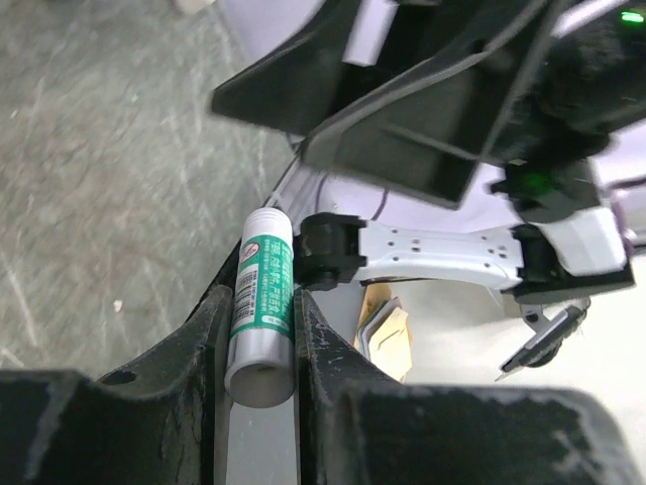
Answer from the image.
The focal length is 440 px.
> Can you estimate how far point (x=514, y=288) is from point (x=228, y=252) (m)?
0.35 m
> From this vantage point, how far off is point (x=34, y=69) (m)?
0.35 m
> From the camera, how far is point (x=228, y=252) (m)?
0.55 m
> Judging from the image, how far is point (x=51, y=162) from point (x=543, y=163) (m)?
0.38 m
> How far into the scene is point (x=543, y=163), counting from the camera (m)?
0.30 m
